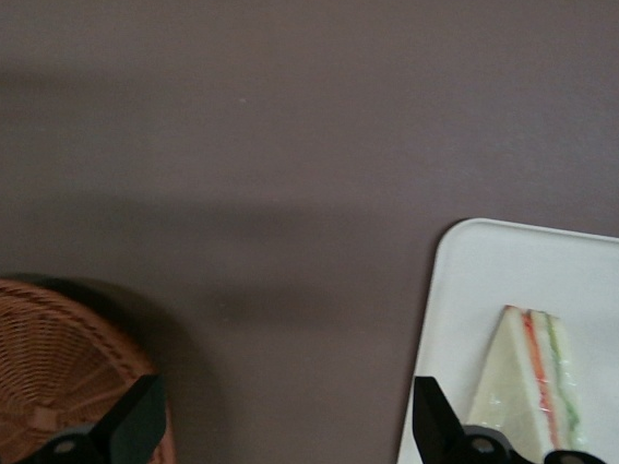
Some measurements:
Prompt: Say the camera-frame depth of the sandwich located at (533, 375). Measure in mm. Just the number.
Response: 338

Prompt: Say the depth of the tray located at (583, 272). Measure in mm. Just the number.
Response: 342

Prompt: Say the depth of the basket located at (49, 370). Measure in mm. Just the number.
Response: 406

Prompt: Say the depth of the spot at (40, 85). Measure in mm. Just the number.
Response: 394

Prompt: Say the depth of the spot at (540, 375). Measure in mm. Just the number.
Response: 338

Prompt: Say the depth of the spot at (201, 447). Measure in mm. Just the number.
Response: 412

